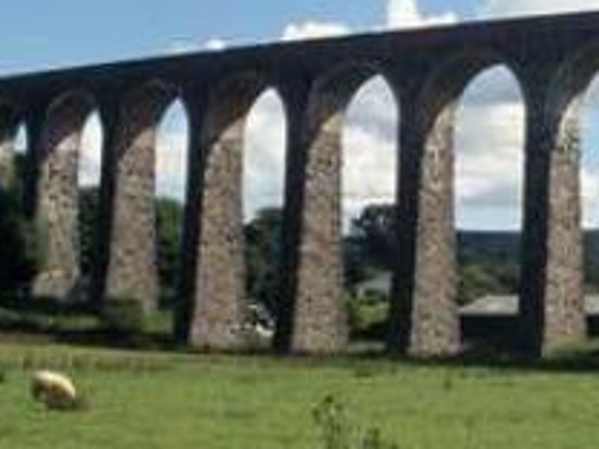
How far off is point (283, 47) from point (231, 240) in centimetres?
650

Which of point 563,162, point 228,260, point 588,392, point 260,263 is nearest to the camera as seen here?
point 588,392

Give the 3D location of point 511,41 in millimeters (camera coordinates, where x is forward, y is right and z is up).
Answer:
(46250, 5942, 5129)

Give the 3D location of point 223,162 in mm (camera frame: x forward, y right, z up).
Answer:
(54094, -2361, 1985)

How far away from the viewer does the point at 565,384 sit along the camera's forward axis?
2825 centimetres

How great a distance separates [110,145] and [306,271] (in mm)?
11577

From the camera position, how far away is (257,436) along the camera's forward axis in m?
17.6

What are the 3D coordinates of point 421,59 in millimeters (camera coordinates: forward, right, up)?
(48228, 3583, 4808)

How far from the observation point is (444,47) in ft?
157

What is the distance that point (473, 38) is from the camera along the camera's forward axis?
47.1 m

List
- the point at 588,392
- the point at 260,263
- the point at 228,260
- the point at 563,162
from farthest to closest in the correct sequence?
1. the point at 260,263
2. the point at 228,260
3. the point at 563,162
4. the point at 588,392

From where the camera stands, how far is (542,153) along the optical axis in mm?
44814

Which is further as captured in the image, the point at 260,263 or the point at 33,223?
the point at 260,263

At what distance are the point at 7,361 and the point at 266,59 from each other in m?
21.0

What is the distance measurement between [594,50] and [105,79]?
20177mm

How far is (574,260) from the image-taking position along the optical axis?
148 ft

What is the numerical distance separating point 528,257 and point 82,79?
2168 centimetres

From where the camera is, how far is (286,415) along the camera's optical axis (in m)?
20.5

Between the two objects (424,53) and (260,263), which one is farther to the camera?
(260,263)

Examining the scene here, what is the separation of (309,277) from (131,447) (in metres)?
33.2

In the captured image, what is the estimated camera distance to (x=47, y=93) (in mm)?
62139

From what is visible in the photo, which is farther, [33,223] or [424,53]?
[33,223]

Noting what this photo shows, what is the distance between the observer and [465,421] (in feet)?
64.2
